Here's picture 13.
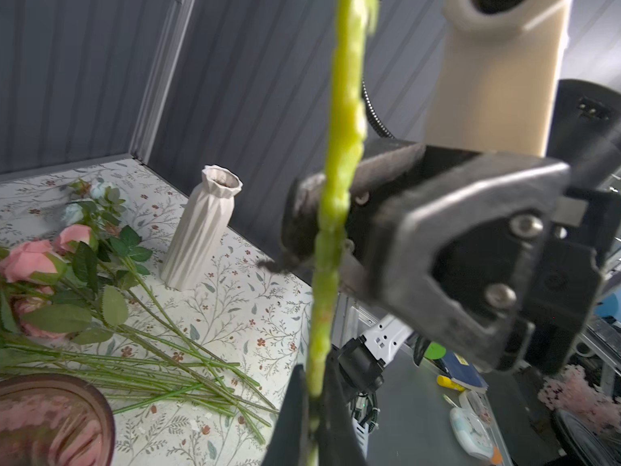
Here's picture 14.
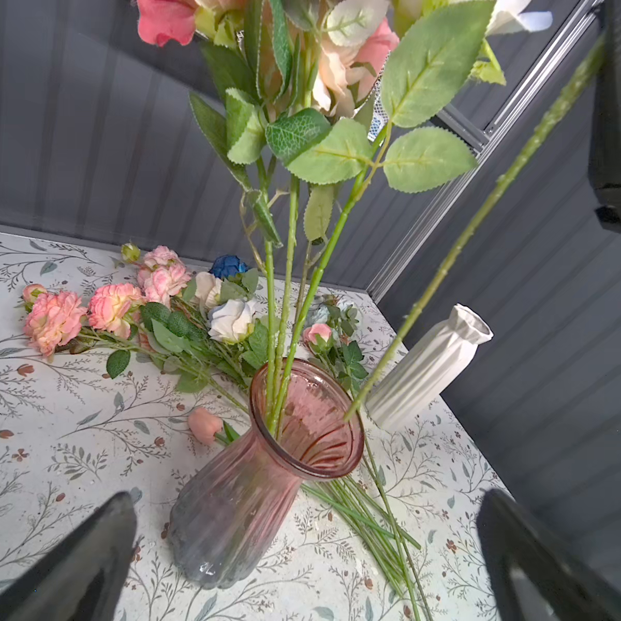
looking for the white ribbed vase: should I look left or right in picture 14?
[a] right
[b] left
a
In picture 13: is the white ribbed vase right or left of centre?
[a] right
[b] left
b
